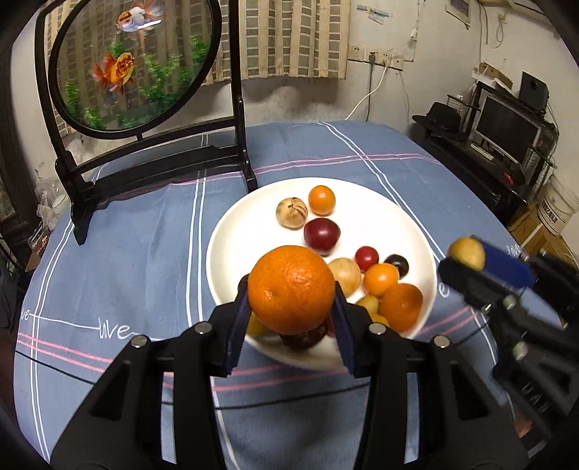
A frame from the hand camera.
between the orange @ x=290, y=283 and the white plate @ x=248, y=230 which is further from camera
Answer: white plate
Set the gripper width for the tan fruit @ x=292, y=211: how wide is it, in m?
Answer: 0.039
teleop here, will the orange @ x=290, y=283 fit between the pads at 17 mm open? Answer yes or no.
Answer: No
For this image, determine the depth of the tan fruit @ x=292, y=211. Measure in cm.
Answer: 26.8
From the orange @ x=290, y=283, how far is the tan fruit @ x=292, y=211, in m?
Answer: 0.179
